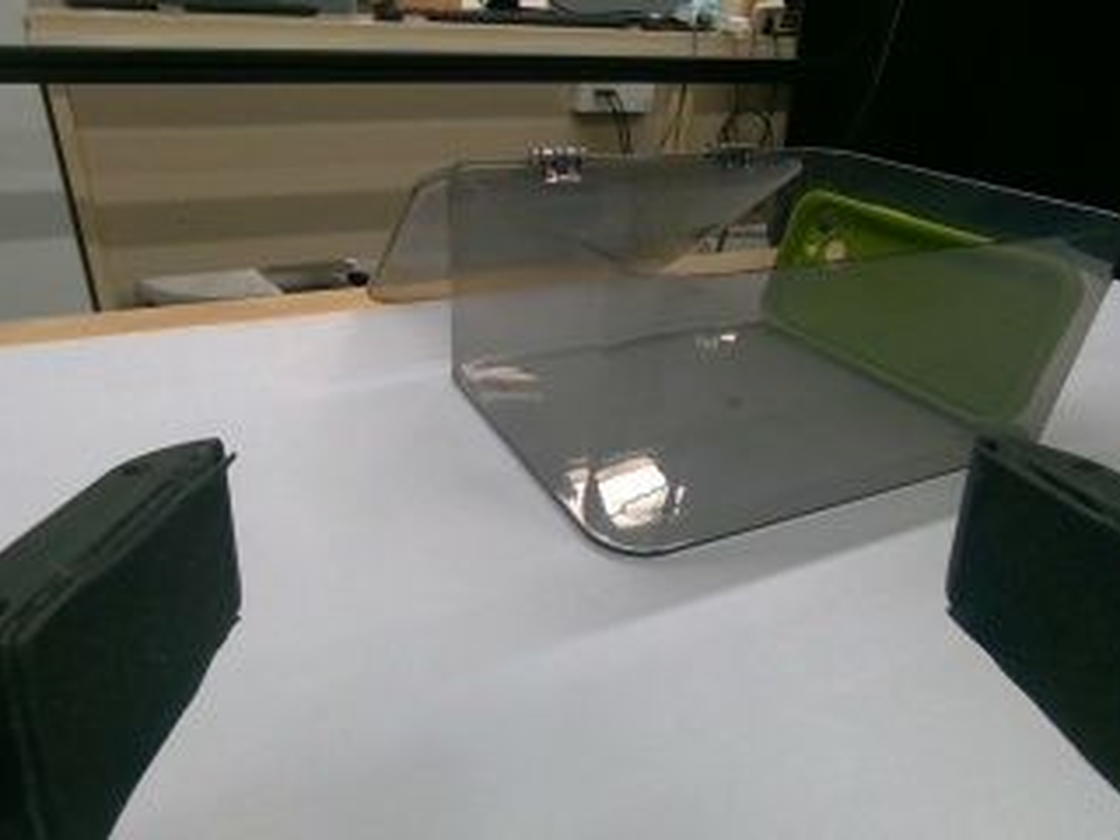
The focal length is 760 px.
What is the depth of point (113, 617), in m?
0.068
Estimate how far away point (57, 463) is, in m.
0.288
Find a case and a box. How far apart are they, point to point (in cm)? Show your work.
Case: pixel (915, 309), depth ≈ 24.8 cm
Box: pixel (698, 474), depth ≈ 24.3 cm
Gap in the image plane ≈ 9.0 cm
Depth gap = 24.8 − 24.3 = 0.5 cm
Distance = √(gap in the image plane² + depth gap²) = √(9.0² + 0.5²) = 9.0 cm
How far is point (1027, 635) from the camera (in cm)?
8.4
